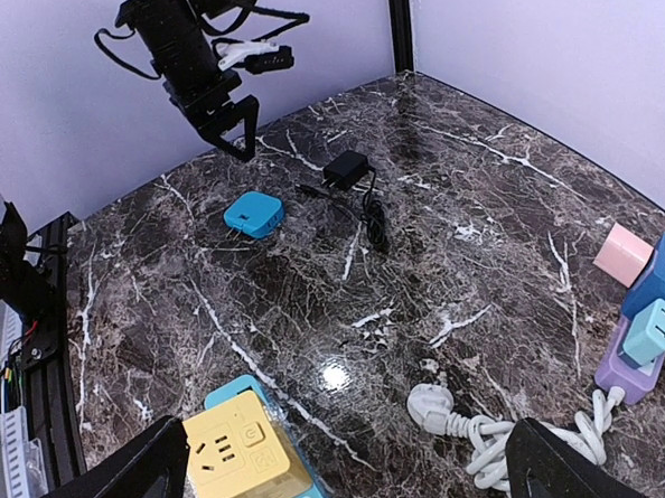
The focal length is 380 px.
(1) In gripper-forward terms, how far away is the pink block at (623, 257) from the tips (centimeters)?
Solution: 18 centimeters.
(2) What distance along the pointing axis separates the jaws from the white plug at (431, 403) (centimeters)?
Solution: 12 centimeters.
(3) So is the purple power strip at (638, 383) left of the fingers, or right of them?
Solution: Right.
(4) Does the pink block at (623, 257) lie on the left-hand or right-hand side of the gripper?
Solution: Right.
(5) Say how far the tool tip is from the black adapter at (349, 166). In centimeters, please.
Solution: 40 centimeters.
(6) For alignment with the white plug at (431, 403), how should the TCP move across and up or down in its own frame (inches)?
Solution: Right 2 inches, then down 5 inches.
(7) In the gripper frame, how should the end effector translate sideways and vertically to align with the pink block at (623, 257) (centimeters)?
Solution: Right 23 centimeters, then down 3 centimeters.
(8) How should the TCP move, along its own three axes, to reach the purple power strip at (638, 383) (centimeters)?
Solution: Right 23 centimeters, then down 11 centimeters, then forward 10 centimeters.
